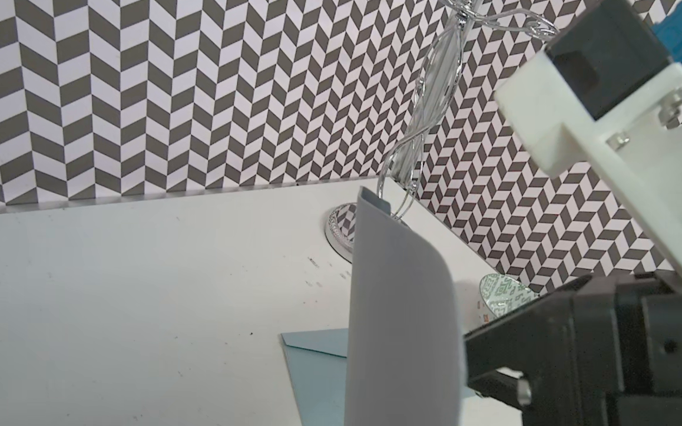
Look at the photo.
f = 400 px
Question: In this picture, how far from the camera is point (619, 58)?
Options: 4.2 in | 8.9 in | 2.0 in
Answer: 4.2 in

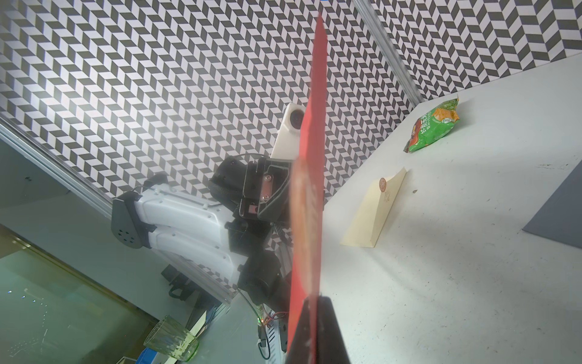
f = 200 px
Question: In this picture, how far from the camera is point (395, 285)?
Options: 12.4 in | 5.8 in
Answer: 12.4 in

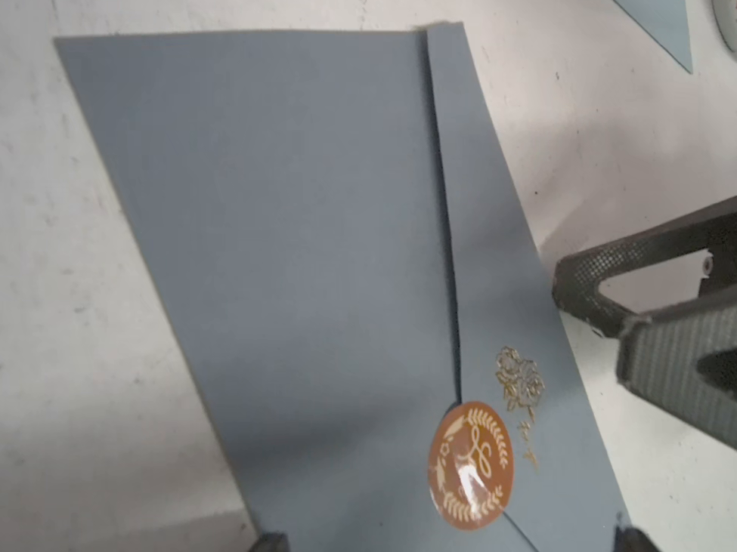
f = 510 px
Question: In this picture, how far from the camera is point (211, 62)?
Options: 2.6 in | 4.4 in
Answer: 4.4 in

